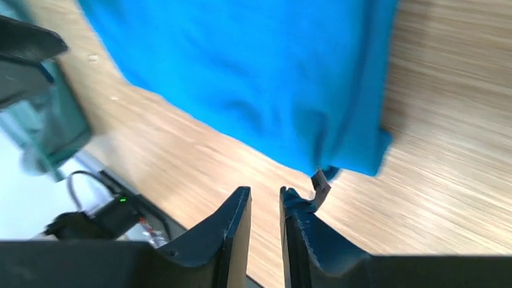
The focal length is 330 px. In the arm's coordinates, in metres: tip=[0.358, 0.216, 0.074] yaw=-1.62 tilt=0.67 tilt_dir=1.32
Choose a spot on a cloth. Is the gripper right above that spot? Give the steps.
Cloth: at (266, 44)
Where the gripper would land: (296, 162)
Gap right in the image ≈ -0.031 m
Gap up in the image ≈ 0.048 m
Image right, in the arm's axes = (cos(yaw), sin(yaw)) = (cos(-1.62), sin(-1.62)) = (-0.049, -0.999)
Image up, in the arm's axes = (-sin(yaw), cos(yaw)) = (0.999, -0.049)
Move = gap right × image right + gap up × image up = -0.031 × (-0.049, -0.999) + 0.048 × (0.999, -0.049) = (0.049, 0.029) m
Goal = tip + move = (0.358, 0.216) + (0.049, 0.029) = (0.407, 0.245) m
Length of the move = √(0.049² + 0.029²) = 0.057 m
Lined up (within 0.02 m)? 0.057 ≥ 0.02, so no
